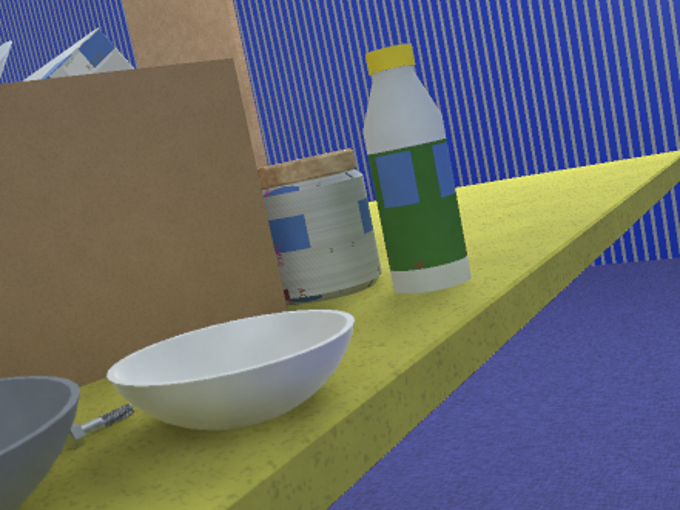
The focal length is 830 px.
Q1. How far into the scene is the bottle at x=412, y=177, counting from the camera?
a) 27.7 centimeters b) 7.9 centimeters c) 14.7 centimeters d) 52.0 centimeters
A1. d

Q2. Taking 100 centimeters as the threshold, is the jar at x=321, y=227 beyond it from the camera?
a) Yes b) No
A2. b

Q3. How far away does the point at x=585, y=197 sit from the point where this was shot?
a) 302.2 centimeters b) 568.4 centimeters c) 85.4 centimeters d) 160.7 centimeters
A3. c

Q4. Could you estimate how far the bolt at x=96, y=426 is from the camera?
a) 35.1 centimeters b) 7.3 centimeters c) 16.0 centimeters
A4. a

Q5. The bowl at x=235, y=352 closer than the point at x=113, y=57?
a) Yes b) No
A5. a

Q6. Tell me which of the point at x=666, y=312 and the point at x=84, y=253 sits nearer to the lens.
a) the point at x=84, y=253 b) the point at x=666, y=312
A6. a

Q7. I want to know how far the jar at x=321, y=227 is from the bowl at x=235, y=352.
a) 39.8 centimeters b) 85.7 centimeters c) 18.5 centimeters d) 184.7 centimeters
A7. c

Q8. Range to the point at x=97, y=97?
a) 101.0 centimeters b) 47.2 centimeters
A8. b

